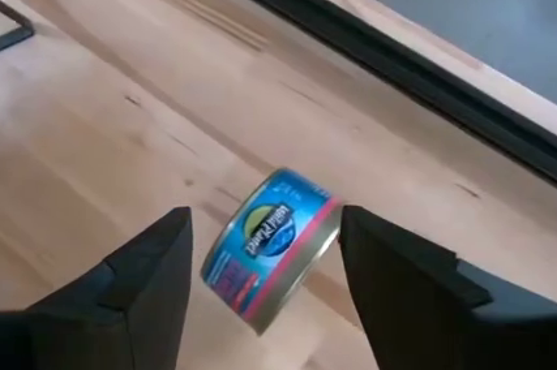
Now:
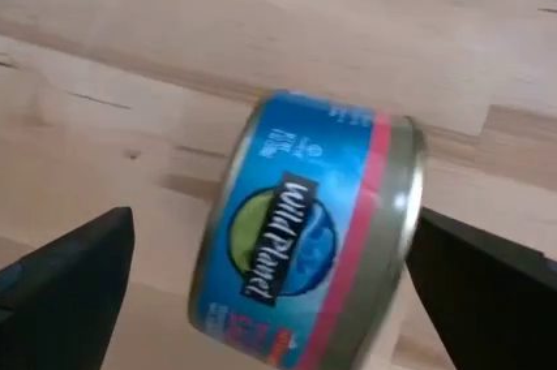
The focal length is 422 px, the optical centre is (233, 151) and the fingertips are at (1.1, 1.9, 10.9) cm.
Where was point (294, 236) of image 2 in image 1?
[275, 228]
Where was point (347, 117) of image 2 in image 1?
[318, 191]
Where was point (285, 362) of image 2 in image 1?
[246, 299]
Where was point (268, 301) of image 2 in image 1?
[252, 256]
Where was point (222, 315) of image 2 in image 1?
[226, 260]
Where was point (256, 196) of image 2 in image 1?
[265, 205]
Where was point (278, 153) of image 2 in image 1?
[281, 191]
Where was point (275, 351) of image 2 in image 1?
[245, 288]
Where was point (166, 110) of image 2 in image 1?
[218, 163]
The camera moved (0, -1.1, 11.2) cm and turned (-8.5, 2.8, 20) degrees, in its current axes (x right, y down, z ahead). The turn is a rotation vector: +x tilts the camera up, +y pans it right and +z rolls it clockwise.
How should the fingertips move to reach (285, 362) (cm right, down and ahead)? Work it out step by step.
In image 1: (246, 299)
Lens distortion: small
Corrected for the turn = (246, 299) rotated by (8.5, -2.8, -20) degrees = (263, 223)
Shift in y = 223 - 362 = -139 px
Pixels from centre = 223 - 151 = 72 px
Depth = (focal length × move down - pixels from centre × move ahead) / shift = (422 × (-1.1) - 72 × 11.2) / (-139) = (-464.2 - 806.4) / (-139) = -1270.6 / (-139) = 9.1 cm
Right of the camera = (x - centre x) × depth / focal length = (285 - 233) × 9.1 / 422 = 1.1 cm
Down from the camera = (y - centre y) × depth / focal length = (362 - 151) × 9.1 / 422 = 4.5 cm
Offset = (right, down, depth) - fingertips = (1.1, 4.5, 9.1) - (1.1, 1.9, 10.9) = (0.0, 2.6, -1.8) cm
Is that point where the fingertips would close? no
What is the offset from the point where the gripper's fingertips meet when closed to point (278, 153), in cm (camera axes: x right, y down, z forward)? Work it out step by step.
In image 1: (281, 191)
Lens distortion: too large to triangulate
Estimated depth ≈ 9.2 cm
Right of the camera = (x - centre x) × depth / focal length = (278 - 233) × 9.2 / 422 = 1.0 cm
Down from the camera = (y - centre y) × depth / focal length = (153 - 151) × 9.2 / 422 = 0.0 cm
Offset = (right, down, depth) - fingertips = (1.0, 0.0, 9.2) - (1.1, 1.9, 10.9) = (-0.1, -1.9, -1.7) cm
Is that point where the fingertips would close? no
